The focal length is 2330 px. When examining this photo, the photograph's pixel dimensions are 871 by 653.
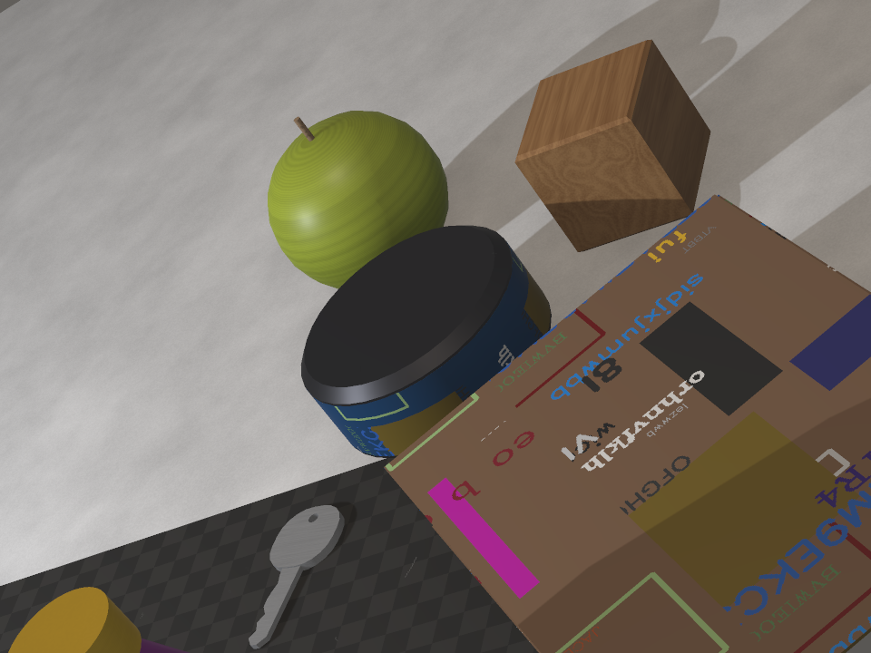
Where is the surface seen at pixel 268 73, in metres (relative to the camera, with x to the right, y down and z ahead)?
(-0.079, -0.119, 1.096)

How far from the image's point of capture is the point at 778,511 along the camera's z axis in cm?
61.5

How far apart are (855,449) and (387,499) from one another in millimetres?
207

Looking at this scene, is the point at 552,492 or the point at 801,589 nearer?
the point at 801,589

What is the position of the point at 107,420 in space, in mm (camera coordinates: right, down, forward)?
(-131, 38, 932)

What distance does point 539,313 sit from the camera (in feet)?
2.580

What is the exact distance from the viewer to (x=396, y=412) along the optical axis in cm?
76.8

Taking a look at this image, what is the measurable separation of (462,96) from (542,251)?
145 mm

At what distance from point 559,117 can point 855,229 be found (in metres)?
0.118

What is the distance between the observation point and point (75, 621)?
1.787 ft

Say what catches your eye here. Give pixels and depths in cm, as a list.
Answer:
- can [420, 335]: 77.1 cm
- cube [614, 147]: 78.8 cm

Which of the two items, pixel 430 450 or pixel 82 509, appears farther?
pixel 82 509

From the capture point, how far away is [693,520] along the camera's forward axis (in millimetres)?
632

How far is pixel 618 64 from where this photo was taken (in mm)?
809

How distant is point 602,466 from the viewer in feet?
2.205

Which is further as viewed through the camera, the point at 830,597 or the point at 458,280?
the point at 458,280

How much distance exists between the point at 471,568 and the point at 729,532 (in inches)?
3.42

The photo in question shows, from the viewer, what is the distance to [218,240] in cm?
99.5
